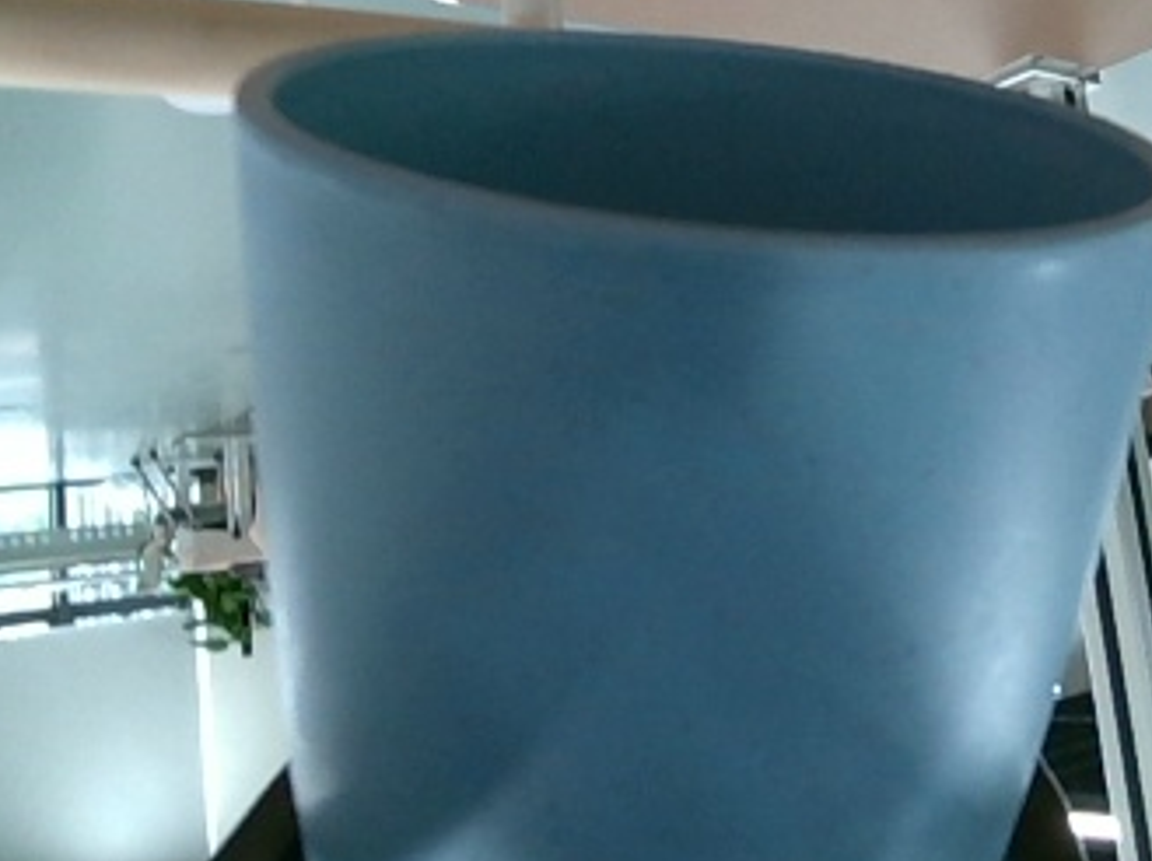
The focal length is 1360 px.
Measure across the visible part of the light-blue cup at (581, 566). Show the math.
Real span ≈ 6.6 cm
Opposite edges: (274, 566), (1090, 566)
Span in the image = 1090 − 274 = 816 px
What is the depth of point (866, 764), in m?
0.10
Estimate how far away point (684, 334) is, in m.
0.09
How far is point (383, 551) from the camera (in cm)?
9.9
